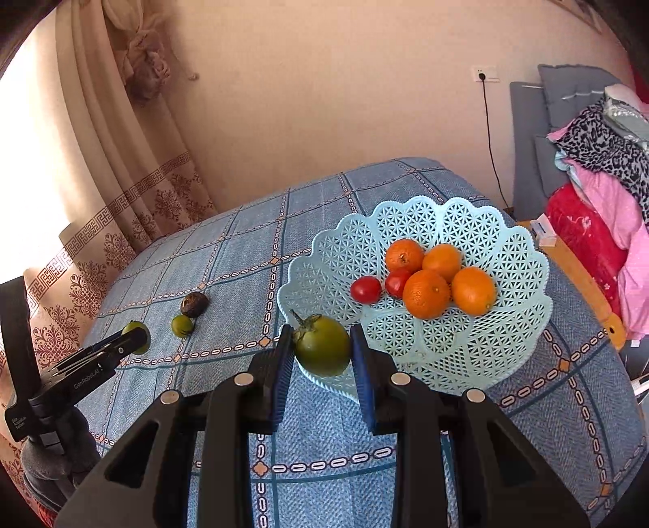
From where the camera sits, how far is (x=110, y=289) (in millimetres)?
461

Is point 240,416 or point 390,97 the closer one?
point 240,416

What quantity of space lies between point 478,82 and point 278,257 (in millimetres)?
1321

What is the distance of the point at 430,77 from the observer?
0.82 m

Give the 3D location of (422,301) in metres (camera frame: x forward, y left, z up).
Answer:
(0.176, -0.076, -0.025)

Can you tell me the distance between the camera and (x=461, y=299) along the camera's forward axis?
17.4 cm

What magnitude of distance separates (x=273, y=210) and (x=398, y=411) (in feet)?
1.50

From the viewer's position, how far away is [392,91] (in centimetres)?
88.8

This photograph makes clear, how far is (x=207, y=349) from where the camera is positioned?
257 mm

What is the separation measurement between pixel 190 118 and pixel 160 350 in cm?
111.6

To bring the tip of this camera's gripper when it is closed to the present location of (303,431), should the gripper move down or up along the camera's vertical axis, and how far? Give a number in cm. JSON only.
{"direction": "down", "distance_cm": 9.0}

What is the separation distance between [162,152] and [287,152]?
23.53 inches

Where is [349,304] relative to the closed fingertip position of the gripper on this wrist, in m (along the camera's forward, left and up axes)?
(0.104, -0.025, 0.002)

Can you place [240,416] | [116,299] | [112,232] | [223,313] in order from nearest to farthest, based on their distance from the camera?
[240,416]
[223,313]
[116,299]
[112,232]

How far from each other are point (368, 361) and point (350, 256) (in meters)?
0.18

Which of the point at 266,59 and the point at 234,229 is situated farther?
the point at 266,59

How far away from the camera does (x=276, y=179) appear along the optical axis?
114.8cm

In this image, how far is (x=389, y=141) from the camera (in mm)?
1039

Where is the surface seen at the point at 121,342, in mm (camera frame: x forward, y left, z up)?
(160, 178, -66)

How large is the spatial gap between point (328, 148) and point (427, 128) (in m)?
0.50

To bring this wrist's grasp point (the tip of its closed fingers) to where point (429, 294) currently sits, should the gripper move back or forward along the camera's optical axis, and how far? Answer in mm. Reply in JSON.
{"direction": "forward", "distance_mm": 46}

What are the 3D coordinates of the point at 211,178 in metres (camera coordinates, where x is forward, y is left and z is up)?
(1.119, 0.557, 0.451)

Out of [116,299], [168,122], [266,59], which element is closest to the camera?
[116,299]

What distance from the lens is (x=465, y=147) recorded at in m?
1.03

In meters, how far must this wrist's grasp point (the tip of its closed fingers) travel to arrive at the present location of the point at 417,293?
0.09

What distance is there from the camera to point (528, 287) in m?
0.14

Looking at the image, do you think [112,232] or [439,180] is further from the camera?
[112,232]
